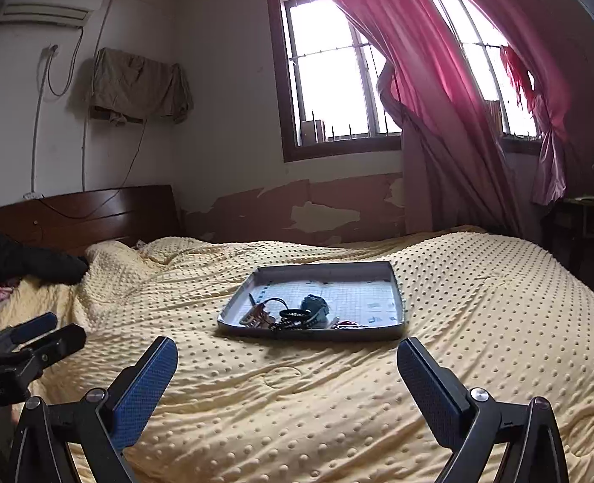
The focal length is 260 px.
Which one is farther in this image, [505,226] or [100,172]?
[100,172]

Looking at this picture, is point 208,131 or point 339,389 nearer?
point 339,389

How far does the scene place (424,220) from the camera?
1126mm

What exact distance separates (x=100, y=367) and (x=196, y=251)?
26.12 inches

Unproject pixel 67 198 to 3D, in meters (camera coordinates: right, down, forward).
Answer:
(-1.174, -0.258, 0.952)

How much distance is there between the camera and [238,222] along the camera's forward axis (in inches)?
63.21

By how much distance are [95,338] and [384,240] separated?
3.809 ft

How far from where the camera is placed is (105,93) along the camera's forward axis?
3.430ft

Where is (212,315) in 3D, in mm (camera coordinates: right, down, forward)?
(-185, 161, 540)

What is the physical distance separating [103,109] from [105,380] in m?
1.58

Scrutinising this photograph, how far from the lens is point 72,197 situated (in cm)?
97.9

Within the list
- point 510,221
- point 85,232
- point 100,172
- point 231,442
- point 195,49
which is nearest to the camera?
point 231,442

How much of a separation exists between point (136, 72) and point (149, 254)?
1263 mm

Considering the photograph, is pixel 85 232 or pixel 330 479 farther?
pixel 85 232

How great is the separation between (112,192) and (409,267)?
1.52m

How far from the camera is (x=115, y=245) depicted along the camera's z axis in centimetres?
93.3

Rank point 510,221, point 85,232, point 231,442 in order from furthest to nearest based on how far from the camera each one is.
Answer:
point 85,232, point 510,221, point 231,442

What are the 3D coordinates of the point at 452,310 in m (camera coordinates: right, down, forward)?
(0.289, 0.121, 0.410)

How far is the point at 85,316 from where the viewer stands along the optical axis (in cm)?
50.8

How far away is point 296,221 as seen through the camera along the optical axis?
1.47 meters

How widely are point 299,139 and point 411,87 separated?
70.1 centimetres

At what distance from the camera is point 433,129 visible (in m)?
1.08

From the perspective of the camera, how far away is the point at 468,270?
19.84 inches
